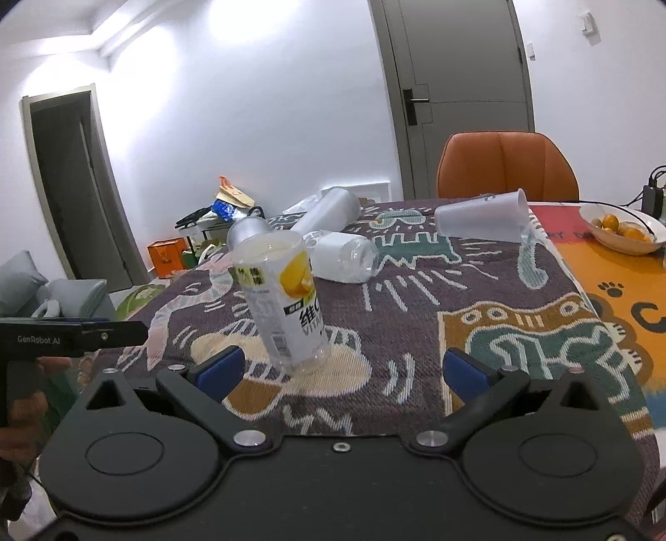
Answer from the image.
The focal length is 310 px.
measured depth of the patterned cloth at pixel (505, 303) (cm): 32
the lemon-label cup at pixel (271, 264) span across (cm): 6
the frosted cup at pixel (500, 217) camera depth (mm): 417
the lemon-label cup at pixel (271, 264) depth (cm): 23
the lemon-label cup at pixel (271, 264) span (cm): 13
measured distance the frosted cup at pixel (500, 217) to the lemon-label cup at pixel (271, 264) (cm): 36
